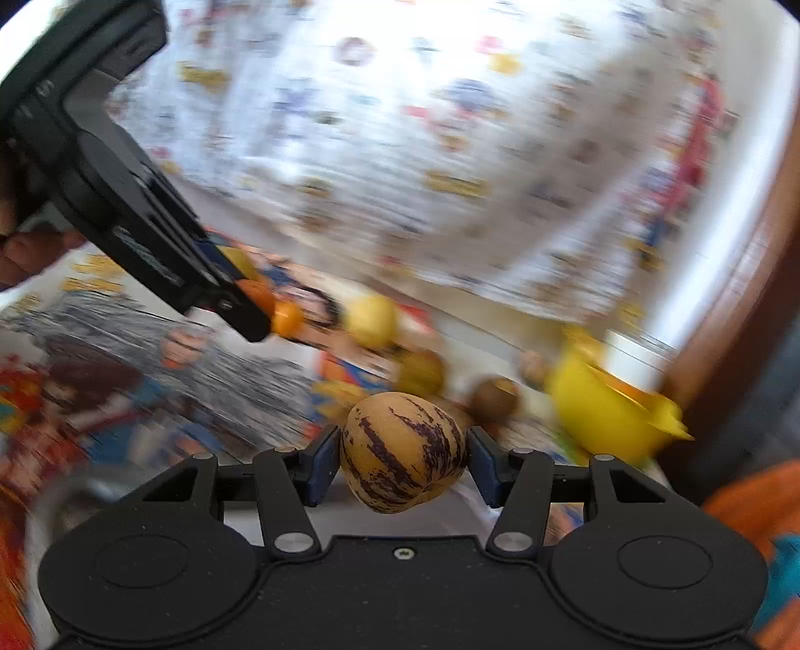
If the image is covered over from the top downward, is the striped small melon hidden before the small orange at (287, 321)?
No.
A rope from the camera is just long enough to reach the striped small melon. Would it reach the small orange at (287, 321) too?
No.
